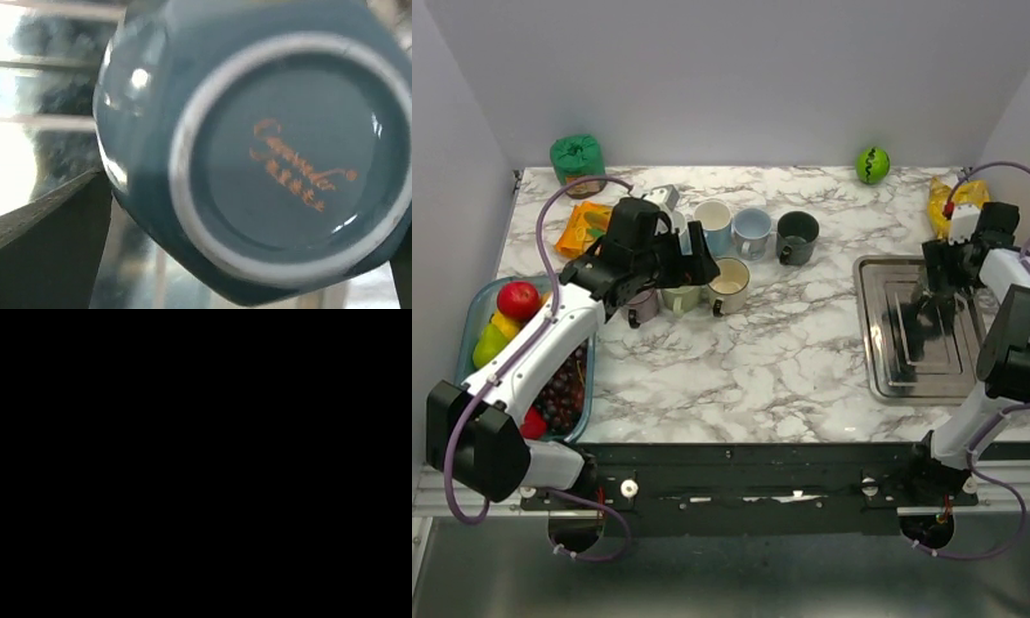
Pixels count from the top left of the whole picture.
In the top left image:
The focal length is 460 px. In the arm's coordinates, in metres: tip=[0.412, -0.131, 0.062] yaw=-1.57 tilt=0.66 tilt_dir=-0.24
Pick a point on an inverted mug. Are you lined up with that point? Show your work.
Inverted mug: pixel (271, 151)
Where the gripper would land if lowered vertically: (242, 177)
Error right in the image ≈ -0.003 m
Error up in the image ≈ 0.028 m
Image right, in the arm's axes = (cos(yaw), sin(yaw)) = (cos(-1.57), sin(-1.57)) = (0.001, -1.000)
Image up, in the arm's axes = (-sin(yaw), cos(yaw)) = (1.000, 0.001)
Move = error right × image right + error up × image up = -0.003 × (0.001, -1.000) + 0.028 × (1.000, 0.001) = (0.028, 0.003) m
Goal = tip + move = (0.412, -0.131) + (0.028, 0.003) = (0.440, -0.128) m
Distance to move = √(0.028² + 0.003²) = 0.028 m
Lined up (within 0.02 m)? 0.028 ≥ 0.02, so no
